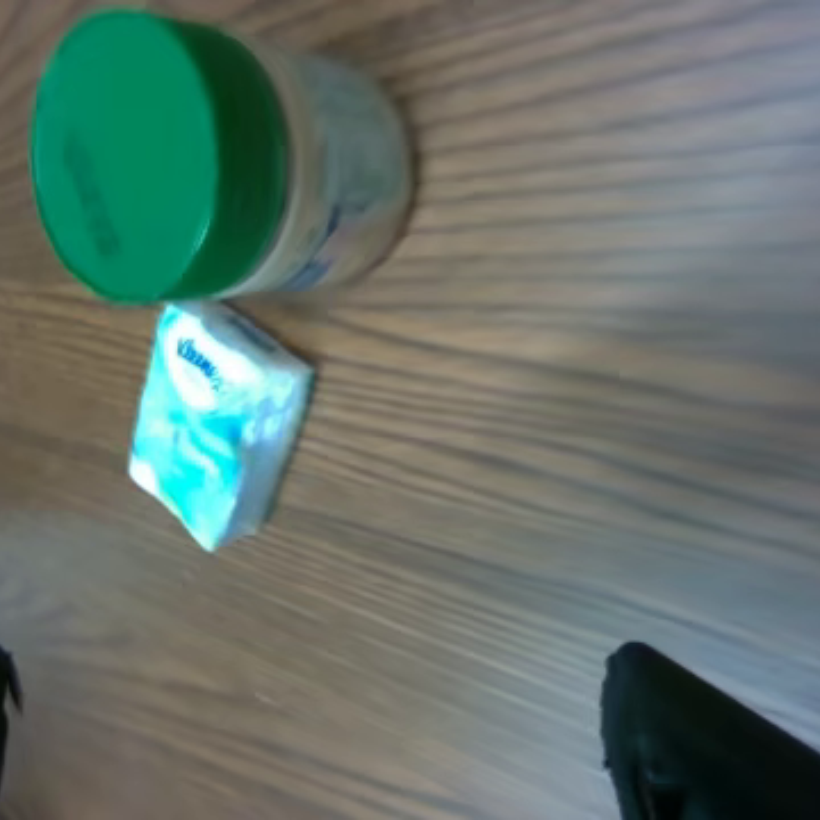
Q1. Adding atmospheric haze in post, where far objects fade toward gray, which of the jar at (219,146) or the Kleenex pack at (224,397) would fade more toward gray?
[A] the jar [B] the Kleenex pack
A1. B

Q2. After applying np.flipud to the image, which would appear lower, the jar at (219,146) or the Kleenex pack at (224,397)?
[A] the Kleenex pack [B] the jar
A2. B

